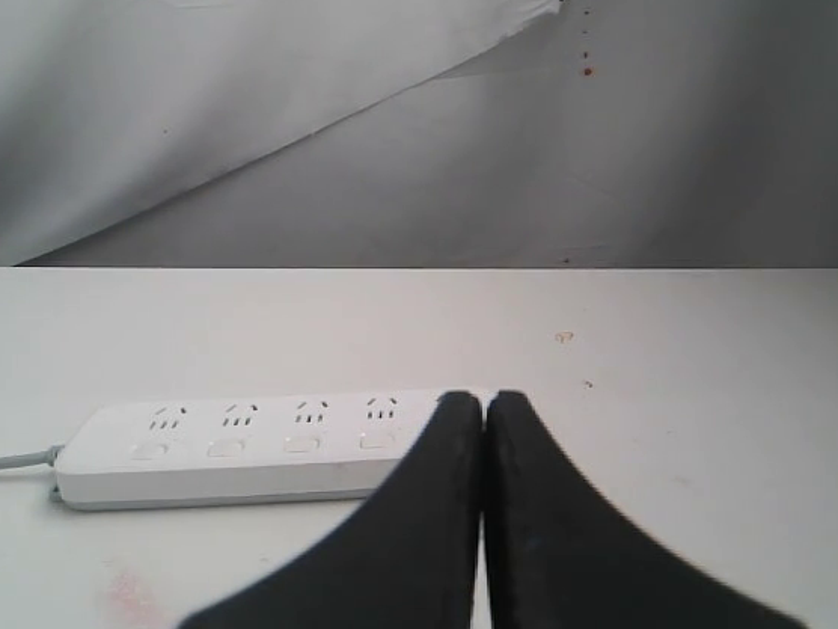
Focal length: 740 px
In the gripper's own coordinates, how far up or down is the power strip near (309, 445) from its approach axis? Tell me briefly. Shift 15.6cm down.
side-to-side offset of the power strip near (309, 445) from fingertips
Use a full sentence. The left/right gap between the gripper fingers and the power strip near (309, 445) measures 8.8cm left.
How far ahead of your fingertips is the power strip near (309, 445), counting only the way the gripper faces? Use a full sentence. Only counting the approach direction, the power strip near (309, 445) is forward of the fingertip plane by 24.9cm.
